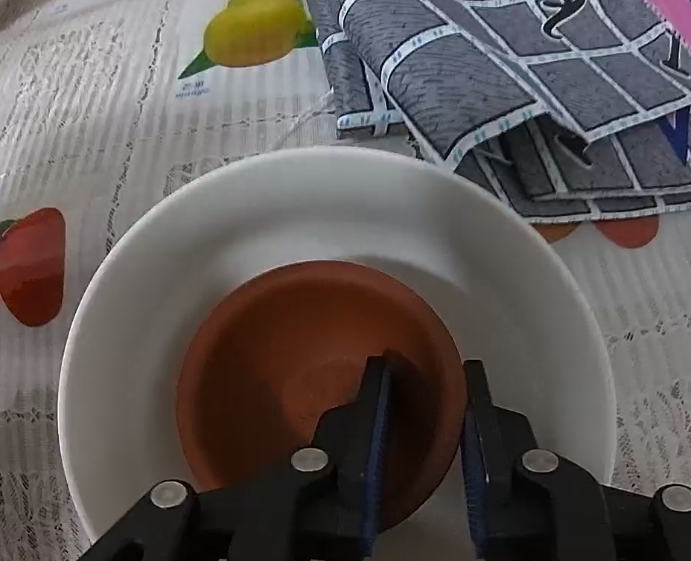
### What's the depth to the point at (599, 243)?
15.7 centimetres

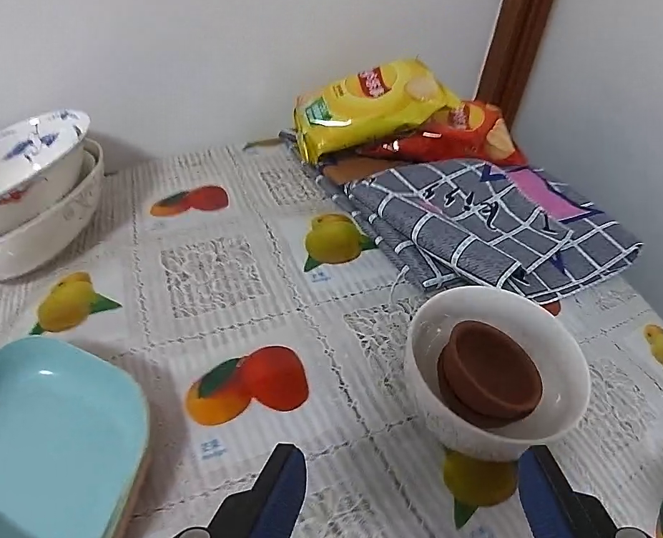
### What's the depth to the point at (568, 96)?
56.0 centimetres

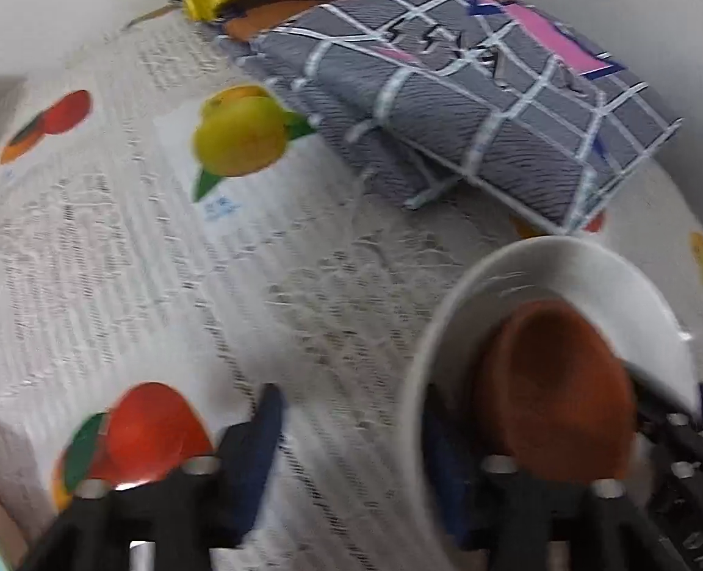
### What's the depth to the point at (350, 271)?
15.8 centimetres

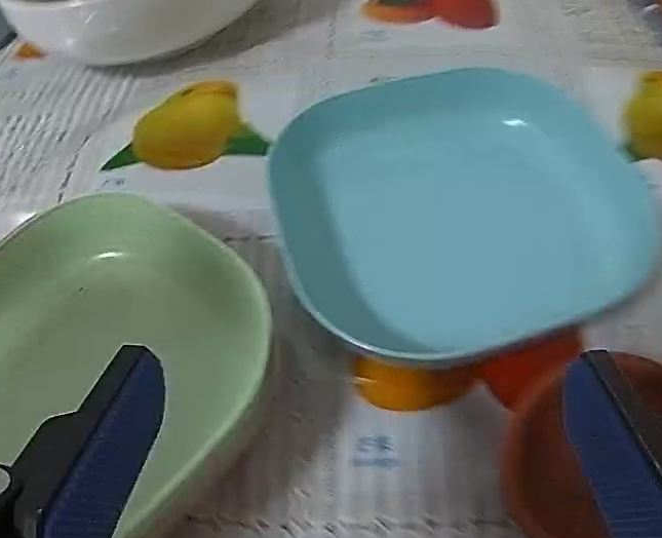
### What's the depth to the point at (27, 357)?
23.5 centimetres

